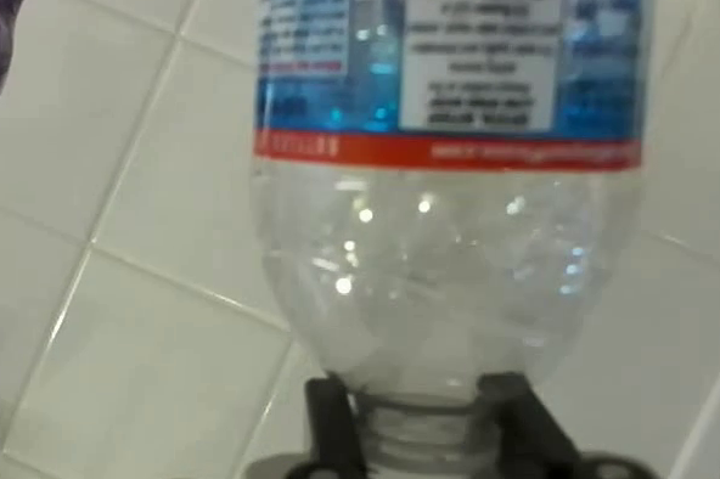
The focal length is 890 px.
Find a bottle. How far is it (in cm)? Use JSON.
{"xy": [454, 39], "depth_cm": 12.8}
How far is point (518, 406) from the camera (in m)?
0.15
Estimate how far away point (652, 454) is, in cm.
41.1
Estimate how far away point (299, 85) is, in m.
0.14
